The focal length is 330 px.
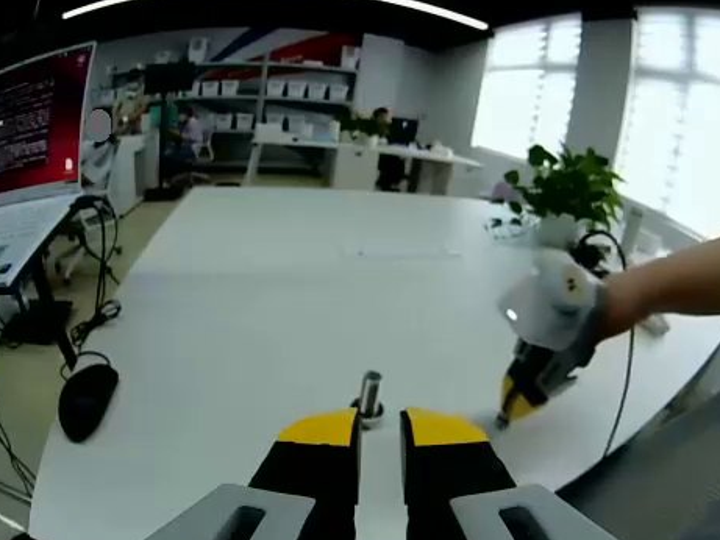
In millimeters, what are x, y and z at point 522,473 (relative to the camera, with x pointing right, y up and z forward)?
(171, -221, 274)

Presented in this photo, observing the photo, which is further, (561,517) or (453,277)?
(453,277)

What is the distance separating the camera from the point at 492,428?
0.33 meters

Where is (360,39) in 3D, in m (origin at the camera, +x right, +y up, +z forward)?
(-0.046, 4.123, 4.889)

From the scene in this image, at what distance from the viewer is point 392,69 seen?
523.9 centimetres

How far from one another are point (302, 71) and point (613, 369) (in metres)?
5.90

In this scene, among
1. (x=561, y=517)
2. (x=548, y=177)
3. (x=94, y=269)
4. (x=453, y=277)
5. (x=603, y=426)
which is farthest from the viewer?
(x=94, y=269)

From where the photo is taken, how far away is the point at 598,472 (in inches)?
10.14

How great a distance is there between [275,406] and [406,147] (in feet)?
12.10

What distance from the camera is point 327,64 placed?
493.0cm

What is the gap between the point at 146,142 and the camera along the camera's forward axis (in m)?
3.17

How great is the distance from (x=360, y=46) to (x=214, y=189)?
5325 mm

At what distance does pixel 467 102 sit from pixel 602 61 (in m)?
2.59

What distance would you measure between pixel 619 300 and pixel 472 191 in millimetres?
3946

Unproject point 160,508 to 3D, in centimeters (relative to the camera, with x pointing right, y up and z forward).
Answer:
(-18.5, -21.6, 19.9)

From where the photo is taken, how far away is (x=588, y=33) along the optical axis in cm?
205.6

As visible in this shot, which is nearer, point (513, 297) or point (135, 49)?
point (513, 297)

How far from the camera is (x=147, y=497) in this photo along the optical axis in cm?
20.5

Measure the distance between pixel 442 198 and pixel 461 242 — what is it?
529 mm

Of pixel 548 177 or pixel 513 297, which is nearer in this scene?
pixel 513 297

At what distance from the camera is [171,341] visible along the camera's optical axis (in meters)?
0.40

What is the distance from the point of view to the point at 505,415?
0.33 m

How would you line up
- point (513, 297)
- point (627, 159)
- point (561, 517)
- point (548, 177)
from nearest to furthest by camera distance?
point (561, 517)
point (513, 297)
point (548, 177)
point (627, 159)
